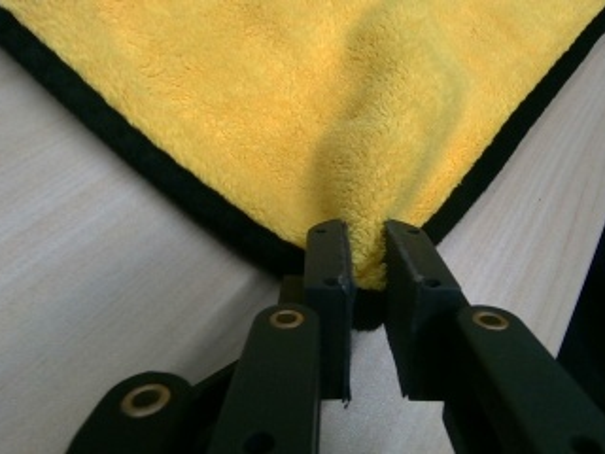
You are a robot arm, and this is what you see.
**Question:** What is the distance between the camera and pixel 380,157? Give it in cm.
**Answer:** Relative to the camera, pixel 380,157 sits at a depth of 12.1 centimetres.

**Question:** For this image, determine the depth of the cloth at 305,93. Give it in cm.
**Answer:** The cloth at 305,93 sits 14.6 centimetres from the camera.

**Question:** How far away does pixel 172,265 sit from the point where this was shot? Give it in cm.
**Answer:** In this image, the depth of pixel 172,265 is roughly 11.9 centimetres.

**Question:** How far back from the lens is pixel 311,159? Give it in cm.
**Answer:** Seen from the camera, pixel 311,159 lies at a depth of 12.8 centimetres.

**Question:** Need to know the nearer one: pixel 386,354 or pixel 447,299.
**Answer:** Measured from the camera, the closer of pixel 386,354 and pixel 447,299 is pixel 447,299.

